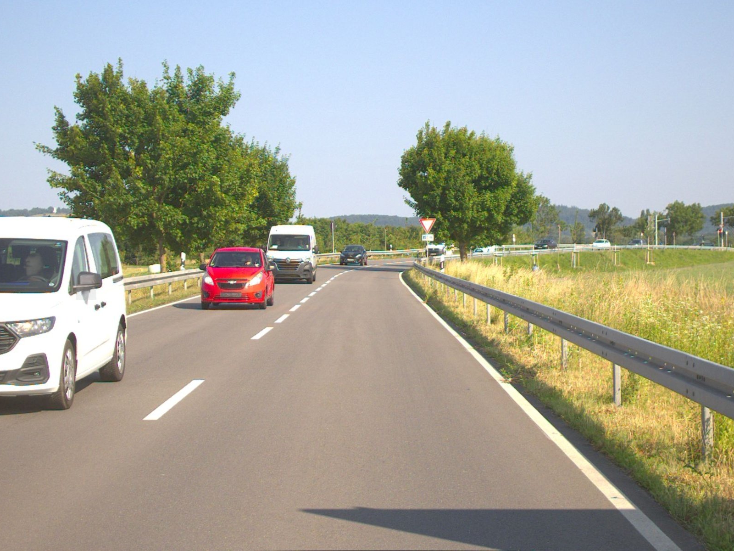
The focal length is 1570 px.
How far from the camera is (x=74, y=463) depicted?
36.3 ft

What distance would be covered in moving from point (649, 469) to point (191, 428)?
13.8 feet

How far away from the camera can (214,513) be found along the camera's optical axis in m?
9.02

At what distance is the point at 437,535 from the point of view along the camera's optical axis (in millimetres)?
8334

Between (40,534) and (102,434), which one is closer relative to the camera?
(40,534)

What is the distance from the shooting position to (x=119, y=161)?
6832 centimetres

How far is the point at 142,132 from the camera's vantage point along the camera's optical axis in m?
67.6

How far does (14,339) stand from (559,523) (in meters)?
7.39

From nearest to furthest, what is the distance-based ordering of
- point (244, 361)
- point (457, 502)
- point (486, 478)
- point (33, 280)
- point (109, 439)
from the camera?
point (457, 502) → point (486, 478) → point (109, 439) → point (33, 280) → point (244, 361)

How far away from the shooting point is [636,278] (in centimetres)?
2994

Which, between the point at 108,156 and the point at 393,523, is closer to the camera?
the point at 393,523

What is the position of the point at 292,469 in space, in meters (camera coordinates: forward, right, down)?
(10.83, -0.51, 1.33)

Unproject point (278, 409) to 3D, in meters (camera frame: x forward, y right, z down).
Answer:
(14.66, -0.82, 1.24)

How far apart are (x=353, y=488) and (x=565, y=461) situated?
7.02 ft

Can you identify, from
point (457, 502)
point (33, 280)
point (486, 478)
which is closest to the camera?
point (457, 502)

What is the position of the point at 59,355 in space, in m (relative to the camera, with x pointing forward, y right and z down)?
(14.76, -2.88, 0.74)

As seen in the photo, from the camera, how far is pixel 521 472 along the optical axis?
10734 millimetres

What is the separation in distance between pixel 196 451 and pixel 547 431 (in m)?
3.08

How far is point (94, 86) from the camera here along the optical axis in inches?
2709

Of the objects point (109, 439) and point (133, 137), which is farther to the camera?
point (133, 137)

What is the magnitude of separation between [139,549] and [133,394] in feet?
27.2

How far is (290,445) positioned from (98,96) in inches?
2300

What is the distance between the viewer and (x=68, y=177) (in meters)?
71.9
